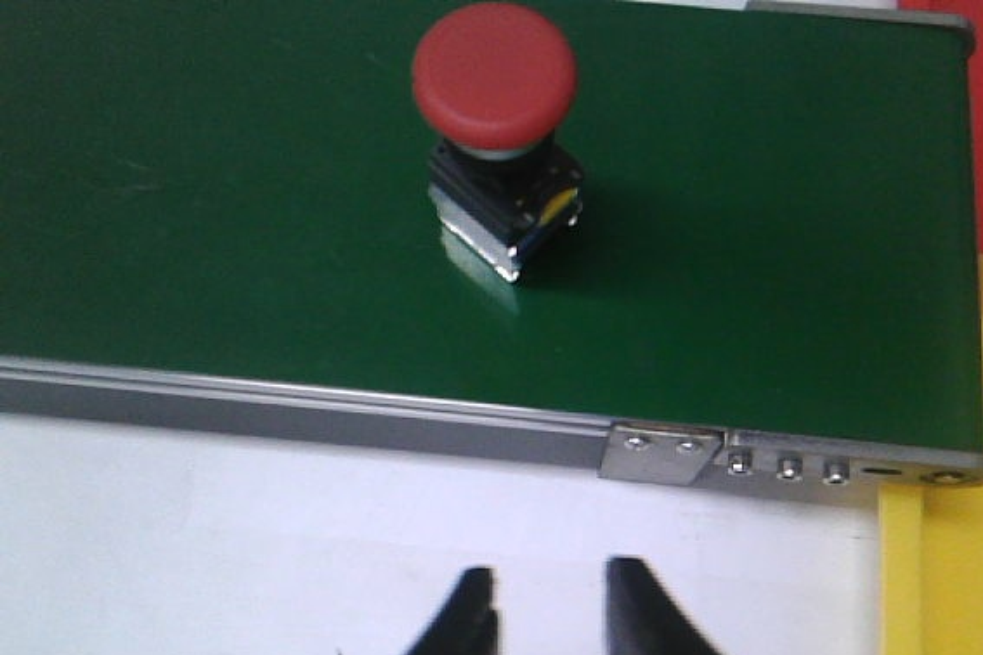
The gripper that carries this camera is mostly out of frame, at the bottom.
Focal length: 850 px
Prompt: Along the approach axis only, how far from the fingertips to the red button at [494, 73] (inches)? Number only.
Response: 4.2

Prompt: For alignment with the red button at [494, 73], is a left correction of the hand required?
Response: yes

